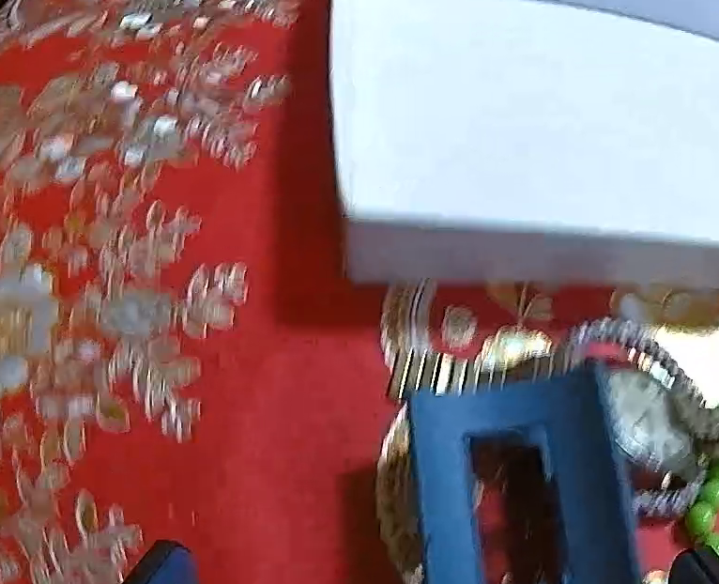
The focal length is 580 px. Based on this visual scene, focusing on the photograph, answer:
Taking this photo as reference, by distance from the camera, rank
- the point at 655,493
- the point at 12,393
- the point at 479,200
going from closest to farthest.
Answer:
the point at 655,493 → the point at 12,393 → the point at 479,200

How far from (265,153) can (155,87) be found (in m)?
0.075

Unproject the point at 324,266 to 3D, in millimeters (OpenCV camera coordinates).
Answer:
(-11, -8, 185)

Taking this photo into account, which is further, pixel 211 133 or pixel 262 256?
pixel 211 133

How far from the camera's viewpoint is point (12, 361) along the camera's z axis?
0.544ft

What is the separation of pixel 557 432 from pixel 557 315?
62 mm

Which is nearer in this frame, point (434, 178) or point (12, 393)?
point (12, 393)

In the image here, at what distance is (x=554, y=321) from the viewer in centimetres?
17.6

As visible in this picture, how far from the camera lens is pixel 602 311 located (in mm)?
178

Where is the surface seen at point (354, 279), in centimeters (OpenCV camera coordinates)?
(-0.2, -0.4, 17.8)

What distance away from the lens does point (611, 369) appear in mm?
156

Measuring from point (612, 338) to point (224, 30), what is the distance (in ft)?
0.753

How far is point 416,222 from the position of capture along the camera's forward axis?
0.505 feet

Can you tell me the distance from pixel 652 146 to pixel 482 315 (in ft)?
0.407

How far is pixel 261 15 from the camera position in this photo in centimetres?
27.3

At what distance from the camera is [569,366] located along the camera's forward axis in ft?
0.513

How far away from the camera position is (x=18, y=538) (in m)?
0.135
